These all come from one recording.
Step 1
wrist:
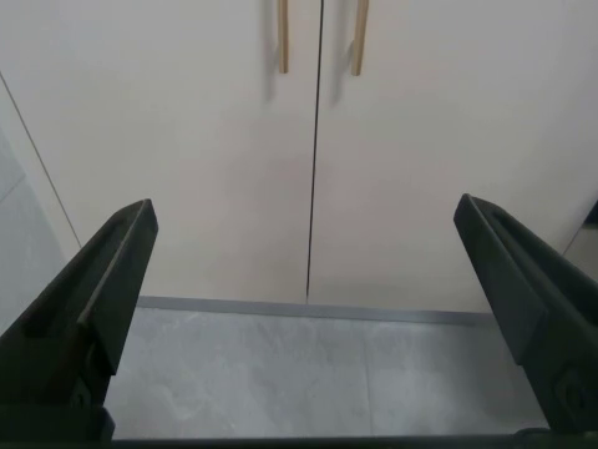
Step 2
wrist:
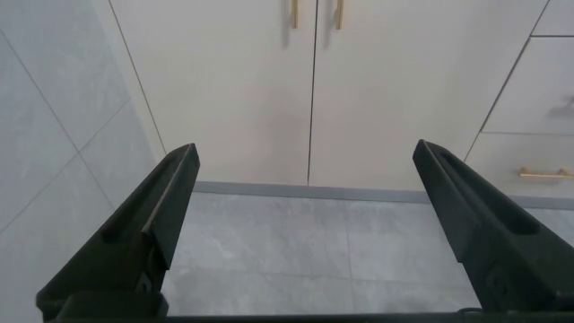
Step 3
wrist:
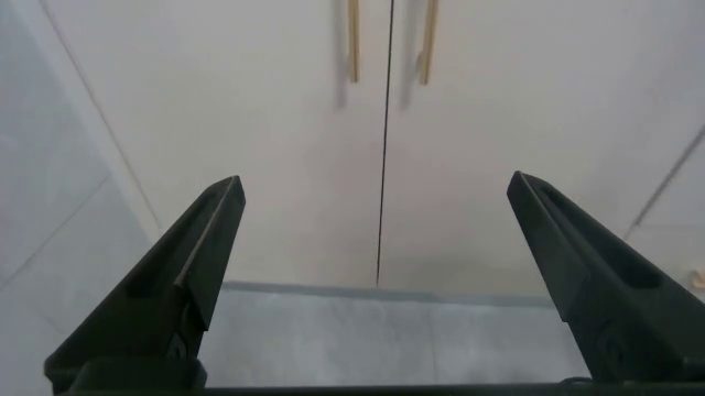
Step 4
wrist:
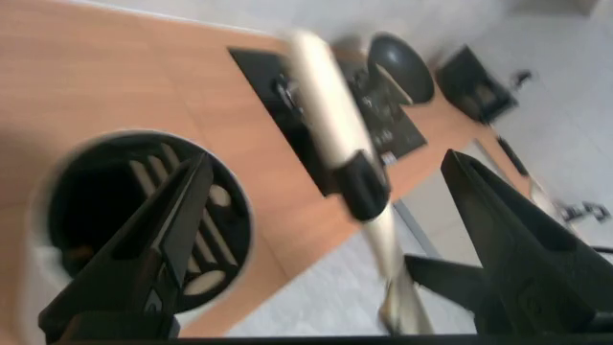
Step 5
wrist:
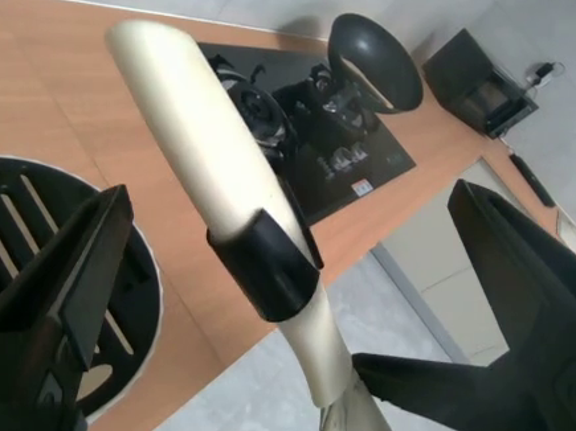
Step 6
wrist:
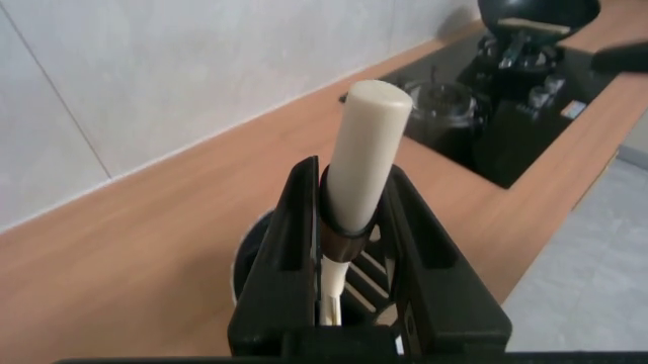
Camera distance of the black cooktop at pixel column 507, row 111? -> roughly 75.2 cm
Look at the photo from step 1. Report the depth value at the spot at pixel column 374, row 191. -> roughly 58.8 cm
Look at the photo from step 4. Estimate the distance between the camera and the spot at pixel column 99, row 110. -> roughly 42.5 cm
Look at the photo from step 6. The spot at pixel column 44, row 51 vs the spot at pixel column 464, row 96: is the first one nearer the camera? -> yes
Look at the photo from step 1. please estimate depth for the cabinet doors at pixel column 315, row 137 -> roughly 53.1 cm
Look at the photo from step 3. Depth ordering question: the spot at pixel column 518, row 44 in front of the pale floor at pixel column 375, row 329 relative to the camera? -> yes
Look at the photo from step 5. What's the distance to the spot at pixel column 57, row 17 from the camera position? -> roughly 58.3 cm
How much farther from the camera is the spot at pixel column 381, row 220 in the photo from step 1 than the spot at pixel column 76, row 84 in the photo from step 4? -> 20.4 cm
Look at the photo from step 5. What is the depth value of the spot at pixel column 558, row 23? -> roughly 166.8 cm
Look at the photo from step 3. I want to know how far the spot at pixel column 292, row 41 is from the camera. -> roughly 40.5 cm
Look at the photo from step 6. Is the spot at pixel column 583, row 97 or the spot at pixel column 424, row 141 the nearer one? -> the spot at pixel column 424, row 141
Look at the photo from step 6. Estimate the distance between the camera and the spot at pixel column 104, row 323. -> roughly 39.1 cm
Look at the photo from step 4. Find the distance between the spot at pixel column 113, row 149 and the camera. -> roughly 20.2 cm
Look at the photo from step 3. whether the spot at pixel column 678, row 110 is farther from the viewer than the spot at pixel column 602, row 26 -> yes
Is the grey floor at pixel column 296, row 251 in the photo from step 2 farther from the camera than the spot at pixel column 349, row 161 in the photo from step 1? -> yes
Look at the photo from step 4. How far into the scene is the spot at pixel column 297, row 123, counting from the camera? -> roughly 72.8 cm
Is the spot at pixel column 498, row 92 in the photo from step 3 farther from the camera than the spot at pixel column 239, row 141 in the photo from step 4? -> no
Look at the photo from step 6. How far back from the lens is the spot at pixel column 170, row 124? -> roughly 60.9 cm
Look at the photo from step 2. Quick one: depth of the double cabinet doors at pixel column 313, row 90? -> roughly 65.3 cm
